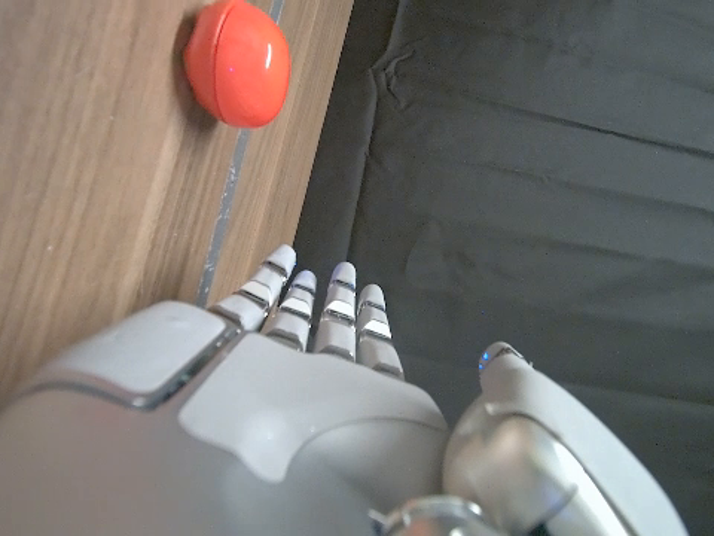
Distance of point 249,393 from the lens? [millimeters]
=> Roughly 62 mm.
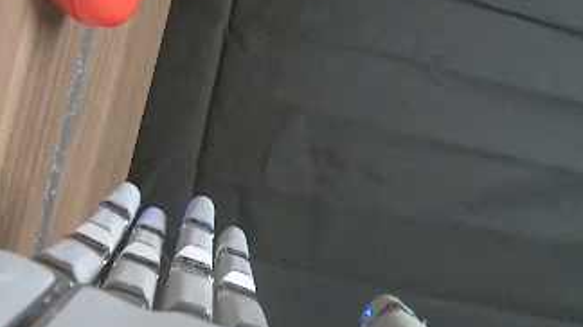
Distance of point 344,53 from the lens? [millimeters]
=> Roughly 566 mm.
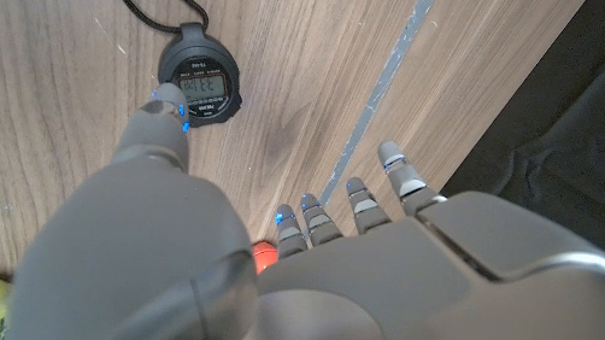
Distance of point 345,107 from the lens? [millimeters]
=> Roughly 300 mm.
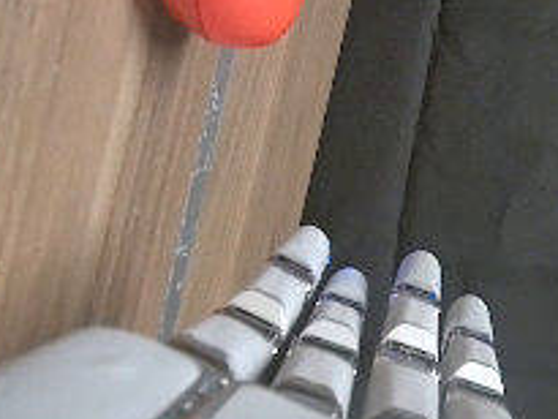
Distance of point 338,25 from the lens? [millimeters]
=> Roughly 535 mm.
